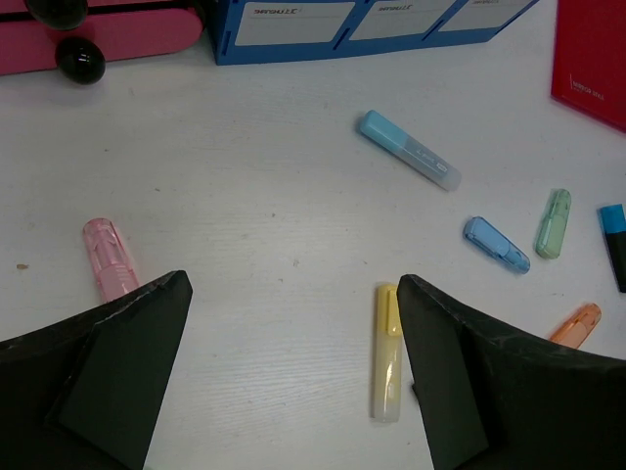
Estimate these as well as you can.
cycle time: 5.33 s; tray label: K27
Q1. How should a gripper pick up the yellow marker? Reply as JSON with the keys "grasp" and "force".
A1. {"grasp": "close the fingers across its narrow sides, near the middle", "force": "gentle"}

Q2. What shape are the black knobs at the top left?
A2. Round, like balls

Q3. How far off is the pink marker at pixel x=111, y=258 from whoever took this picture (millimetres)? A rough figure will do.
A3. 274 millimetres

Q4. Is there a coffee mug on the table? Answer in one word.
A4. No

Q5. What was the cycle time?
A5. The cycle time was 5.33 s.

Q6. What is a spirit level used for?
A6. A spirit level is used to check whether a surface is perfectly horizontal or vertical.

